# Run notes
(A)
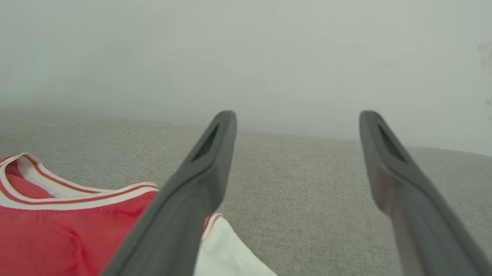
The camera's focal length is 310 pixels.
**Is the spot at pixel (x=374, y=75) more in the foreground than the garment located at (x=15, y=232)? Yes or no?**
No

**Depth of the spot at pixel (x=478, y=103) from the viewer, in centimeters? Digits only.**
50.2

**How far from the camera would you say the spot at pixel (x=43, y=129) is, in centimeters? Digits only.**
44.9

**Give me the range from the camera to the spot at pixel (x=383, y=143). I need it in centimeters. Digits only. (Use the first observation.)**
8.7

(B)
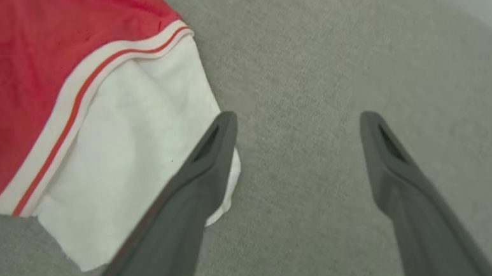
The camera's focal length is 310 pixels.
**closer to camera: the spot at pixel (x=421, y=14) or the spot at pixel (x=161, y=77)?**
spot at pixel (x=161, y=77)

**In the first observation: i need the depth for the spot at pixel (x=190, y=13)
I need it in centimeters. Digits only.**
54.8

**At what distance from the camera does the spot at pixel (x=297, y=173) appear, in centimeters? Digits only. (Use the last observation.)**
22.4

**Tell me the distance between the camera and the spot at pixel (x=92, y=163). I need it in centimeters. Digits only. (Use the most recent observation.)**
20.4

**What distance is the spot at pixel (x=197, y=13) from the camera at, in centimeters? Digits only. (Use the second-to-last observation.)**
54.4

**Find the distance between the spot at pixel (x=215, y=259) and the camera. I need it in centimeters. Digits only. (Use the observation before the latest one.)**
24.7

